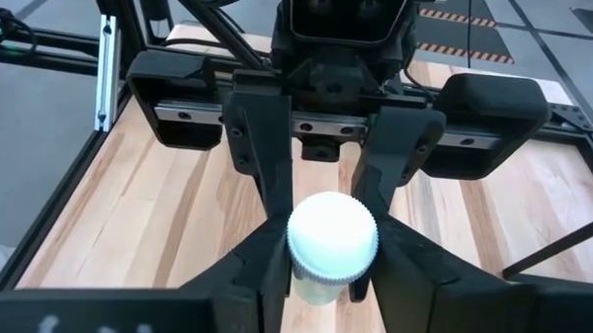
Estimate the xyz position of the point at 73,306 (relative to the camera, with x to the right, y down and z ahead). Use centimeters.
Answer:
(-2.5, 1.6, 3.5)

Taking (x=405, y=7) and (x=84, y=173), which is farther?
(x=84, y=173)

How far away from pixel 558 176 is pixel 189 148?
0.549 meters

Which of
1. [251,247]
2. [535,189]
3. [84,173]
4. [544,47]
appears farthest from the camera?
[544,47]

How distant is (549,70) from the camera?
2.290 metres

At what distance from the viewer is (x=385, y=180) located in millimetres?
132

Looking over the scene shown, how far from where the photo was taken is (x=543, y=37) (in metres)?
2.579

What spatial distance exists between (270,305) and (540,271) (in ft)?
1.441

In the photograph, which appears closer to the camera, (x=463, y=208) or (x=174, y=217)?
(x=174, y=217)

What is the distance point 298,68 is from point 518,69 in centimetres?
270.3

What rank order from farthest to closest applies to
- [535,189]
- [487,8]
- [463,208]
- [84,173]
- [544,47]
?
[487,8], [544,47], [535,189], [463,208], [84,173]

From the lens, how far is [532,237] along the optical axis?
412mm

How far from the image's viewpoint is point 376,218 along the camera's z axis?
0.097 meters

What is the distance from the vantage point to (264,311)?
0.230 feet

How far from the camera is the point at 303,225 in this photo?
9.3 centimetres

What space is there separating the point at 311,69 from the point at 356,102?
26 mm

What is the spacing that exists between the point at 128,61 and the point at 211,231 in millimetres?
288

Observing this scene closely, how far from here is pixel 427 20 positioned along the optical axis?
2.471 metres

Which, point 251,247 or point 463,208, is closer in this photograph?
point 251,247

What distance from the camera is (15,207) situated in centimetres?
36.1

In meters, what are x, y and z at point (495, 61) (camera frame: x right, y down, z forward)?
(1.422, -0.748, 2.279)

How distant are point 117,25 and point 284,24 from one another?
15.38 inches

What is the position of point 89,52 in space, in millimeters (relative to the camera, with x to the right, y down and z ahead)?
(-337, -185, 515)
